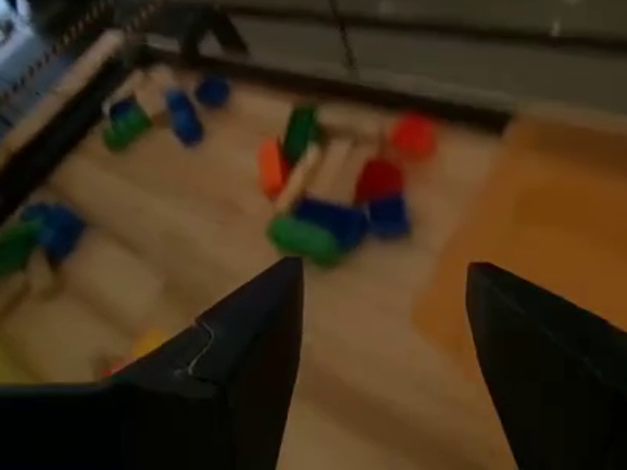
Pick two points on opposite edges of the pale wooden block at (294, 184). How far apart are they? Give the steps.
Real size ≈ 7.3 cm
Edges: (278, 211), (318, 148)
Apparent size = √((318 - 278)² + (211 - 148)²) = 75 px
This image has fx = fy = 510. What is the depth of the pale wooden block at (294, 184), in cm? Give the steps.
Distance = focal length · real size / apparent size = 510 · 7.3 / 75 = 49.6 cm
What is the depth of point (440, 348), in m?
0.367
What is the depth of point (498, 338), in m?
0.090
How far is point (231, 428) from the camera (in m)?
0.061
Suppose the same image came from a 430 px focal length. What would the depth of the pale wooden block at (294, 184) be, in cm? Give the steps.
Distance = focal length · real size / apparent size = 430 · 7.3 / 75 = 41.9 cm
